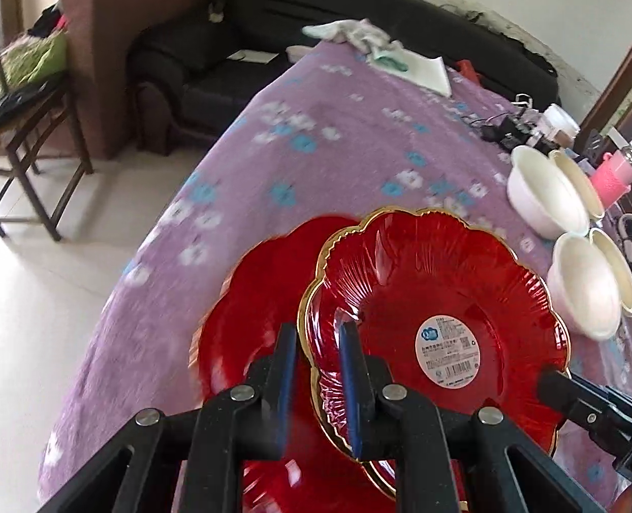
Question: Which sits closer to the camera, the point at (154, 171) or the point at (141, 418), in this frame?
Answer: point at (141, 418)

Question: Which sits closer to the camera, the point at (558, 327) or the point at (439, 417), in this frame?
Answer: point at (439, 417)

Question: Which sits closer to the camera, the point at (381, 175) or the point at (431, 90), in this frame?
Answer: point at (381, 175)

